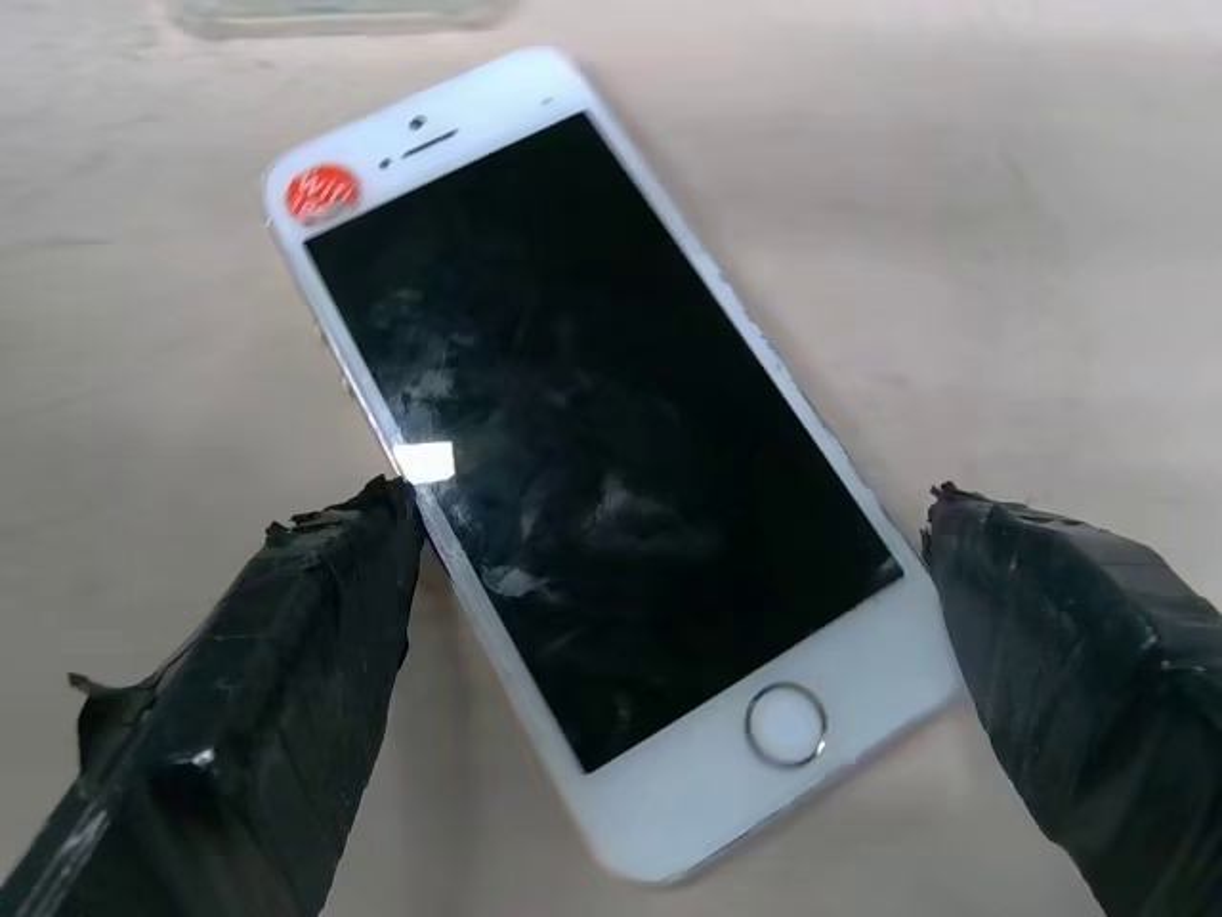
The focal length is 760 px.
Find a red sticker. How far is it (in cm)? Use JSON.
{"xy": [325, 190], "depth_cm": 12.5}
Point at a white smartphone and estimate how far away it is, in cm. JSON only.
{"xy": [707, 616], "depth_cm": 9.6}
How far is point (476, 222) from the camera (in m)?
0.123
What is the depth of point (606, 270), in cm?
11.3
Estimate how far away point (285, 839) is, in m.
0.062
